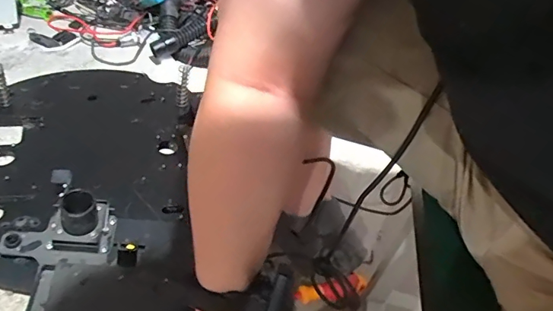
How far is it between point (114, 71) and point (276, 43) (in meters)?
0.796

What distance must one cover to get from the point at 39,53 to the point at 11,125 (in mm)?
293

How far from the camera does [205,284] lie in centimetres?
41.8

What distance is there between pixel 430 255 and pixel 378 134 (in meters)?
0.119

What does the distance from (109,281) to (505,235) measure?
0.447 meters

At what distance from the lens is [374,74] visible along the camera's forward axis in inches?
15.13

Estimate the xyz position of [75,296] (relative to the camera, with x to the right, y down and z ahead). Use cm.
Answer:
(-24.7, 17.5, 53.5)

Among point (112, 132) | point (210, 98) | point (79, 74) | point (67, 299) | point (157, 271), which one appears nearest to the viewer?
point (210, 98)

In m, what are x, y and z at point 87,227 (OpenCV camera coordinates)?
(-0.269, 0.103, 0.615)

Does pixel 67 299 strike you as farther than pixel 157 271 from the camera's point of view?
No

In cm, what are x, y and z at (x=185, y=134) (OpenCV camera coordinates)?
(-18.8, -4.4, 91.2)

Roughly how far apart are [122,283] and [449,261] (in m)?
0.385

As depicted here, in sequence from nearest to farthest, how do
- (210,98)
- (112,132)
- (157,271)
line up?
(210,98) → (157,271) → (112,132)

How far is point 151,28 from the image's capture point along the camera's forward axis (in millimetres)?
1216

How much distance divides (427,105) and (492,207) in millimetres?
92

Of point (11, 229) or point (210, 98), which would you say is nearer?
point (210, 98)

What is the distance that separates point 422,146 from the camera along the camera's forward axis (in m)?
0.414

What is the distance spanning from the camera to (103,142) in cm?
82.6

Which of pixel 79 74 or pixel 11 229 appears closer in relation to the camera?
pixel 11 229

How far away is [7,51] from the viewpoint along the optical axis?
1.006 metres

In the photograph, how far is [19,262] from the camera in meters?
0.601

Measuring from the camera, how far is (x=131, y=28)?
1.179 metres

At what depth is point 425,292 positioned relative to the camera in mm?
418
